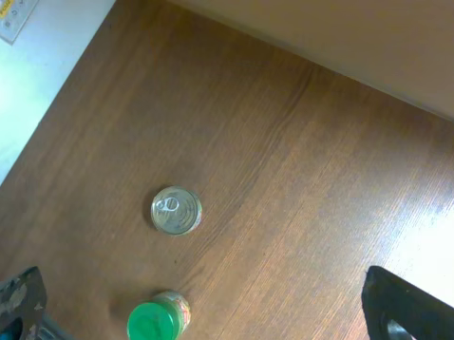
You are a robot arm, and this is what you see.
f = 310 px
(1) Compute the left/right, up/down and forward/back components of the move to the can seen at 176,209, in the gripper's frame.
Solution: The hand-frame displacement from the fingertips to the can seen at 176,209 is 1.9 inches left, 7.1 inches down and 13.2 inches forward.
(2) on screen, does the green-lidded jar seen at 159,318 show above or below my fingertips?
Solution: In the photo, the green-lidded jar seen at 159,318 is below the fingertips.
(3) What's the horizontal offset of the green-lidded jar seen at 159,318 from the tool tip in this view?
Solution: The lateral shift required before the jaws line up with the green-lidded jar seen at 159,318 is 2.5 inches left.
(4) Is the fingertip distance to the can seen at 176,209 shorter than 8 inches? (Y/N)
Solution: N
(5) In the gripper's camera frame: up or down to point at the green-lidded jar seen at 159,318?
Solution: In the camera picture, the jaws need to travel toward the green-lidded jar seen at 159,318 by going down.
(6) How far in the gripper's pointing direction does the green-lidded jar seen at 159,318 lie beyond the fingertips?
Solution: The fingertips would come level with the green-lidded jar seen at 159,318 after a forward move of 8.3 inches.
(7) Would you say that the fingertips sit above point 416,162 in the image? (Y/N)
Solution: N.
